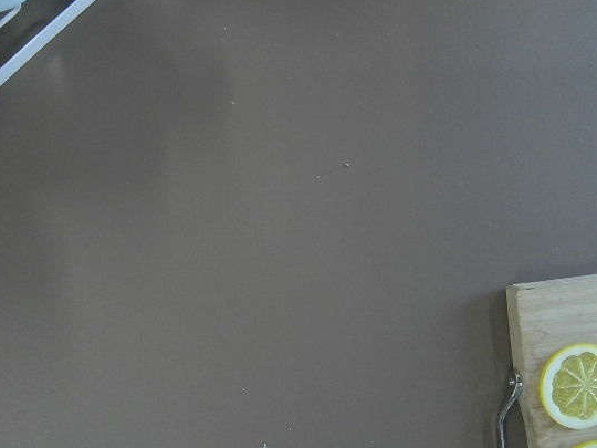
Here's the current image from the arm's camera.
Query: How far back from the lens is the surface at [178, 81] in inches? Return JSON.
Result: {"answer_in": 13.9}
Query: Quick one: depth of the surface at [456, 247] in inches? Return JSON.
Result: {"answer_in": 14.6}
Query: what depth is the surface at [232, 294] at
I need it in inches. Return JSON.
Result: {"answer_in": 14.1}
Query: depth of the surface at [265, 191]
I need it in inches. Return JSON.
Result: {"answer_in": 14.1}
